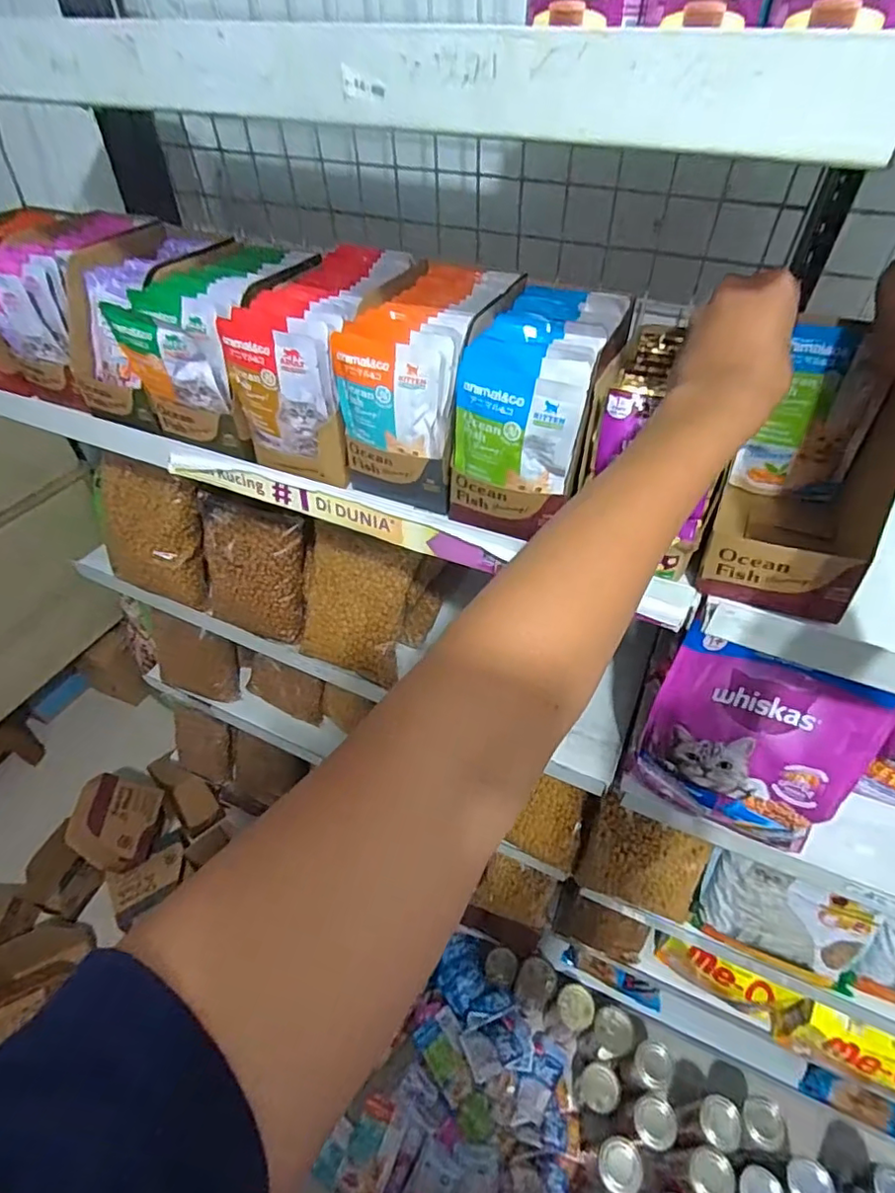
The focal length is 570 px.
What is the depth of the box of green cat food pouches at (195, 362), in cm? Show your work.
Edges: (232, 239), (164, 434)
True size ≈ 20.7 cm
Size in the image = √((232 - 164)² + (434 - 239)²) = 207 px
Depth = focal length · true size / size in the image = 570 · 20.7 / 207 = 57.0 cm
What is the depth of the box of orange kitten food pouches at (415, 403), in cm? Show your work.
Edges: (444, 264), (366, 492)
True size ≈ 22.5 cm
Size in the image = √((444 - 366)² + (492 - 264)²) = 241 px
Depth = focal length · true size / size in the image = 570 · 22.5 / 241 = 53.2 cm
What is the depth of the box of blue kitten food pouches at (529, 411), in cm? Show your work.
Edges: (565, 288), (479, 527)
True size ≈ 21.8 cm
Size in the image = √((565 - 479)² + (527 - 288)²) = 254 px
Depth = focal length · true size / size in the image = 570 · 21.8 / 254 = 48.9 cm
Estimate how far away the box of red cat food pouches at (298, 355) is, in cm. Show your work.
Edges: (347, 245), (265, 466)
True size ≈ 23.0 cm
Size in the image = √((347 - 265)² + (466 - 245)²) = 236 px
Depth = focal length · true size / size in the image = 570 · 23.0 / 236 = 55.6 cm
